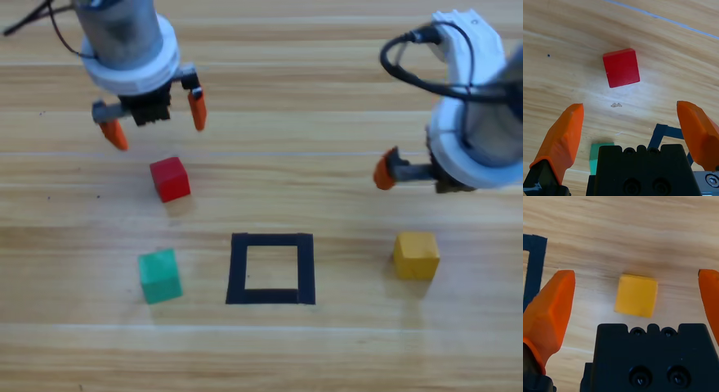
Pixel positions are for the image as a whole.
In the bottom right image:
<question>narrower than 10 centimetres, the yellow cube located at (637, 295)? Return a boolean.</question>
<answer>True</answer>
